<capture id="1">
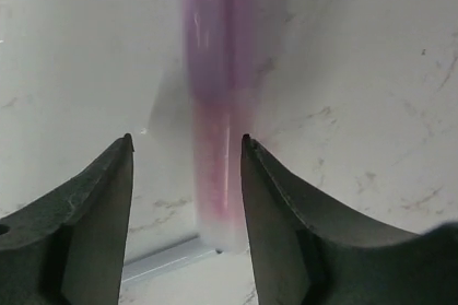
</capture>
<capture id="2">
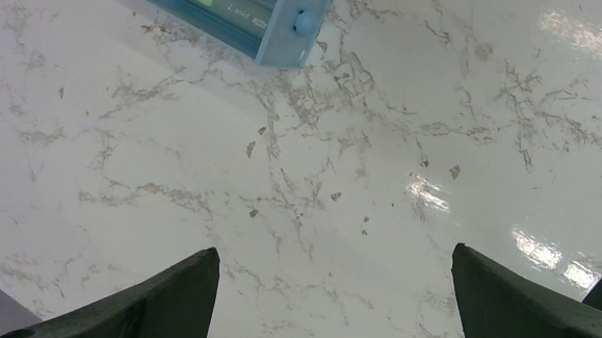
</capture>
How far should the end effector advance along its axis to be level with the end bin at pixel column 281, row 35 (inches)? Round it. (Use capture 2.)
8 inches.

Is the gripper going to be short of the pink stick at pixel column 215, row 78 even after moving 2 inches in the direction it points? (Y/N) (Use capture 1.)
N

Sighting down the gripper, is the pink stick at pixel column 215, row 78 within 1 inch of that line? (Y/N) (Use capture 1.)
Y

